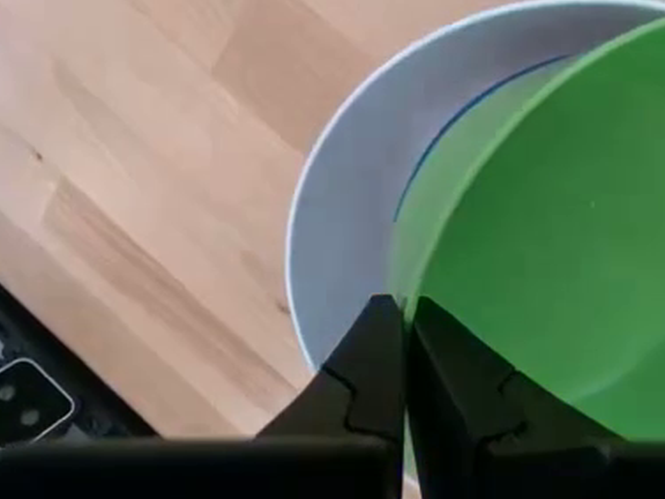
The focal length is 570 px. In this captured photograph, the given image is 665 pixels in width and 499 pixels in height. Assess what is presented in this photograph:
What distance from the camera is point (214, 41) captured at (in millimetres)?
234

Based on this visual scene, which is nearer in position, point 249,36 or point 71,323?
point 249,36

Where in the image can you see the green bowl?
[639, 212]

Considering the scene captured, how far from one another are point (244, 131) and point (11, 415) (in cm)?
19.7

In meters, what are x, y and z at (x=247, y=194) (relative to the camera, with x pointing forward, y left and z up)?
(0.253, 0.037, 0.024)

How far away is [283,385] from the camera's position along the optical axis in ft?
0.933

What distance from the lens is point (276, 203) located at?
0.819 ft

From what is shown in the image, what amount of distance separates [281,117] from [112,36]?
0.288 ft

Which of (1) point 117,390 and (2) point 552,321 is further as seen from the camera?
(1) point 117,390

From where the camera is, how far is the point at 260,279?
0.876ft

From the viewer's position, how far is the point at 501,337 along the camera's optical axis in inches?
5.76

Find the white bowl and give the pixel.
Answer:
(339, 193)

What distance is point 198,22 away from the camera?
23.4cm

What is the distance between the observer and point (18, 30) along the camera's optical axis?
0.269 metres

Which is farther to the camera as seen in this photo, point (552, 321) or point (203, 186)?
point (203, 186)

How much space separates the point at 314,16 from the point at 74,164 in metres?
0.147

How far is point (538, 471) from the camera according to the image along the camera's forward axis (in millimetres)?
49

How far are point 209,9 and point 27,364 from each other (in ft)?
0.725

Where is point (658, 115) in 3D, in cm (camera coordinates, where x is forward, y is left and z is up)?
(13.1, -7.7, 3.2)
